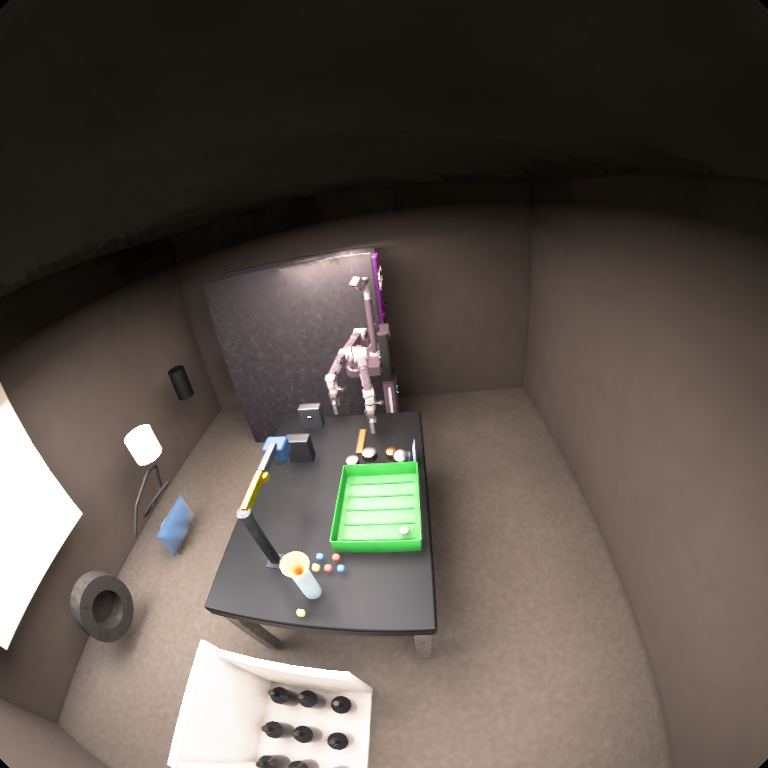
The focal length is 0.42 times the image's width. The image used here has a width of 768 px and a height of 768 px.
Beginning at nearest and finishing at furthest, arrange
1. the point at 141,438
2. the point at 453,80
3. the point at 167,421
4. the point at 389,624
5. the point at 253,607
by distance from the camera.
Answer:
the point at 453,80, the point at 389,624, the point at 253,607, the point at 141,438, the point at 167,421

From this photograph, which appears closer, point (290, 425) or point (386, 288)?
point (290, 425)

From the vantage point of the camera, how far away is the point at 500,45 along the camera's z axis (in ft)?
0.94

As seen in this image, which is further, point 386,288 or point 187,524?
point 386,288

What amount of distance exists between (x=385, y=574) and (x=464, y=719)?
1.10 meters

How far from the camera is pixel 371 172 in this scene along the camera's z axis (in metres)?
1.81

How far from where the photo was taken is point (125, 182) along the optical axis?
2.032ft

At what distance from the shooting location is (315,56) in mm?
317

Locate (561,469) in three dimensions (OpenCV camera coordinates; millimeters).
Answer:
(1633, 787, 2598)

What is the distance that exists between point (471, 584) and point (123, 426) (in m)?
3.24

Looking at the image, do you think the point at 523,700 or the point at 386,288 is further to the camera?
the point at 386,288

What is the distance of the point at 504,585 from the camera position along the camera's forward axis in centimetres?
178.6

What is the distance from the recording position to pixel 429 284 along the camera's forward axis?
3275 mm

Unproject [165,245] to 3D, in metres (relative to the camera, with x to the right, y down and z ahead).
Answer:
(-2.568, -1.628, 2.955)

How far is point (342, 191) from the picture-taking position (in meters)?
2.81

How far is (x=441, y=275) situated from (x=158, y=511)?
3849 millimetres

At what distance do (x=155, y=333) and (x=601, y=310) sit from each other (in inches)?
163.85

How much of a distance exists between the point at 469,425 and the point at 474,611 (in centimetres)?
199.8

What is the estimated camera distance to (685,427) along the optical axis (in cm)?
113.6

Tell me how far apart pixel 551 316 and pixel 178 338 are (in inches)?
161.73

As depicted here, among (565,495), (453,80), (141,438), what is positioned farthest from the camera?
(565,495)

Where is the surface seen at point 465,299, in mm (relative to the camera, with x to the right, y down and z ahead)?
(880, -912, 3338)

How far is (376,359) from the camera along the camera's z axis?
246.2cm
